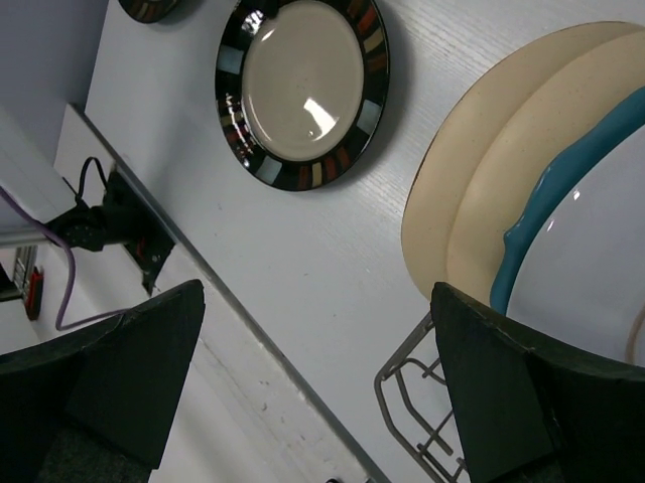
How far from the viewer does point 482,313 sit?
0.348ft

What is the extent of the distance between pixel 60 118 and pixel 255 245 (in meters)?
0.542

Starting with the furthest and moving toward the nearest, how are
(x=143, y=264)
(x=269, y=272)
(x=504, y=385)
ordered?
(x=143, y=264), (x=269, y=272), (x=504, y=385)

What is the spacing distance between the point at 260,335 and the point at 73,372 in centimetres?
45.4

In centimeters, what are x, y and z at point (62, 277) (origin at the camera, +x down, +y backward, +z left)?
(8.2, -85.2, 58.1)

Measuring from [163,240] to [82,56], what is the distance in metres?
0.389

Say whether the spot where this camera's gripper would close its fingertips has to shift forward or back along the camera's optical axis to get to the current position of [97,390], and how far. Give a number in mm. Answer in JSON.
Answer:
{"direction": "back", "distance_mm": 67}

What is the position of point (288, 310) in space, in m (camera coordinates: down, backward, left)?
(0.086, -0.481, 0.051)

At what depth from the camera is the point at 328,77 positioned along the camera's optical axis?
0.408m

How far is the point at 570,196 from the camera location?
0.170m

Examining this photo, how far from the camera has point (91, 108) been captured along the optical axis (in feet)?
2.303

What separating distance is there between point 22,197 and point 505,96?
1.691 ft

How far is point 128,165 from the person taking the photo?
2.138 feet

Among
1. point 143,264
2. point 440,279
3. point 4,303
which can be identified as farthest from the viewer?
point 4,303

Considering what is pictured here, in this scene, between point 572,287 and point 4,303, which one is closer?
point 572,287

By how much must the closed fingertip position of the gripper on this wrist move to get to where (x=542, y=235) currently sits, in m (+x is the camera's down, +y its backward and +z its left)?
(-0.020, -0.029, -0.101)

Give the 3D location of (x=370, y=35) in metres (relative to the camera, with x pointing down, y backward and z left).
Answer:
(-0.187, -0.360, -0.037)

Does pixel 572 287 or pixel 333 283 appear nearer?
pixel 572 287

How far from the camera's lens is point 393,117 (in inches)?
14.72

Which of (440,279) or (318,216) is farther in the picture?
(318,216)

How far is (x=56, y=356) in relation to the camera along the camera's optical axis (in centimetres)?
7.6

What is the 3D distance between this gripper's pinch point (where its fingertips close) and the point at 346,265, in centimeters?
27.7

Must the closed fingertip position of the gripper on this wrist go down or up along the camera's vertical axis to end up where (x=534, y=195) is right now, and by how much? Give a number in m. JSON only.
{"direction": "up", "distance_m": 0.039}

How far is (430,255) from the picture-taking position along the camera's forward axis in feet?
0.763

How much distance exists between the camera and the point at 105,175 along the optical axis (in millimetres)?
682

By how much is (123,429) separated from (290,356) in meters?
0.409

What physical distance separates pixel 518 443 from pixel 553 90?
163mm
